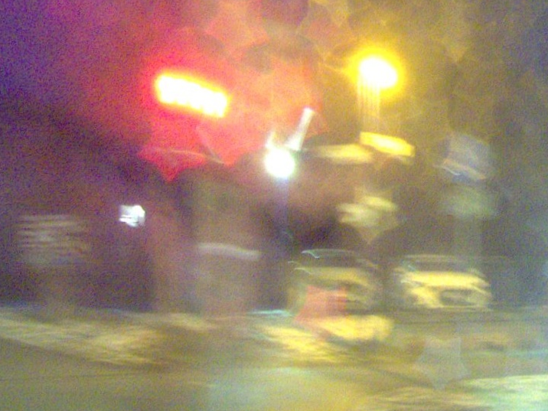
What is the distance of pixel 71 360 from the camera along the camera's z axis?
36.5 ft

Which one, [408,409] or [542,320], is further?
[542,320]

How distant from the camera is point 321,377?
10.2 metres

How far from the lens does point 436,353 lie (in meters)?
13.5

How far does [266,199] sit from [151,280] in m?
8.32

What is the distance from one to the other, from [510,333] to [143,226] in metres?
44.3

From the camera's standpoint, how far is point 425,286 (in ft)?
52.7

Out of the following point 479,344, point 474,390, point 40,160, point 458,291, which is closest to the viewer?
point 474,390

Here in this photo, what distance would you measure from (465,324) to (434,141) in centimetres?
2000

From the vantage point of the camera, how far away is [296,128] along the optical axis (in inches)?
233

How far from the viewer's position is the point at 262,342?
545 inches

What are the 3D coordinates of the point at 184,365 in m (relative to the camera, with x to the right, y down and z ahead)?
(-1.27, 2.19, 10.85)

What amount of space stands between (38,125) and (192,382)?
458 inches

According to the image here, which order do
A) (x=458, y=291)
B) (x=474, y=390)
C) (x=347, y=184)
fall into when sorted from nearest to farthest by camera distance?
(x=474, y=390)
(x=458, y=291)
(x=347, y=184)

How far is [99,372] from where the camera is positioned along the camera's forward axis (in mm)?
10241

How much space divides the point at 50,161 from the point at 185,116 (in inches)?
482

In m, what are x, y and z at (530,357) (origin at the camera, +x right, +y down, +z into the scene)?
(4.84, 2.73, 13.75)

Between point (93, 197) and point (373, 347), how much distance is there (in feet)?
20.0

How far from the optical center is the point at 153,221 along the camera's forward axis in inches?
2238

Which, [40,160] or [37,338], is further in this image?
[40,160]

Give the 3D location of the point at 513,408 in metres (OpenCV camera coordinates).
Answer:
(2.52, 2.04, 7.62)

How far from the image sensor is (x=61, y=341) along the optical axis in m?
12.6
